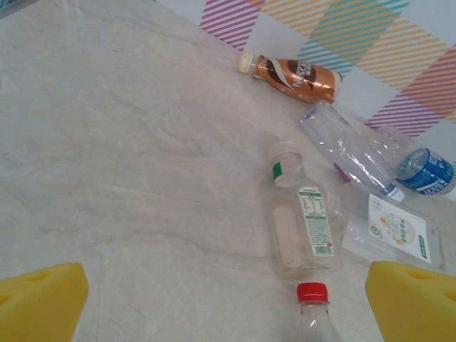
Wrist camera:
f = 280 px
### If the blue label at x=434, y=176 and the green-and-white label at x=311, y=199 were packed in a box in reverse order from how the photo shows them, which side would the blue label at x=434, y=176 be on, left or right?
left

### If we keep only the pixel columns to the left of the green-and-white label at x=311, y=199's center, is the blue label at x=434, y=176's center kept?
no

### Someone ordered these by distance from the lens, farthest first: the blue label at x=434, y=176, then the red cap at x=311, y=292. Is that correct or wrong?
correct

### Should a stitched panorama frame go on the right or left edge to reveal more space on the red cap at x=311, y=292's side of the gripper?
right

### Ranked by vertical place in the image, with rank 1 nearest the top edge, which of the red cap at x=311, y=292 or the green-and-white label at x=311, y=199 has the lower-numbered rank?
the green-and-white label

